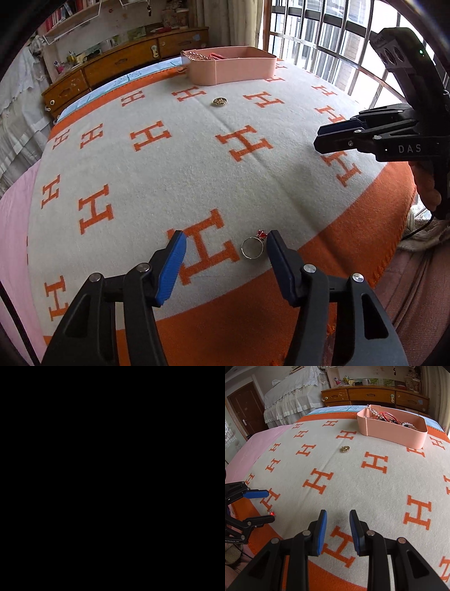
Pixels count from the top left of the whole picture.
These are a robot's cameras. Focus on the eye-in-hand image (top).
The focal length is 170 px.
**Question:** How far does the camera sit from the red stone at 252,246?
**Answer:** 122 millimeters

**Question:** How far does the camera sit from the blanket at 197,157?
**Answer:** 168 millimeters

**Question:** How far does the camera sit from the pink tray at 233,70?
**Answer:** 253 millimeters

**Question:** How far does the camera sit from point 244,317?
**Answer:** 94 millimeters

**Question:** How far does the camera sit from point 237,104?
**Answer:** 223 millimeters

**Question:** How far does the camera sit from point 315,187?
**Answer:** 148 millimeters

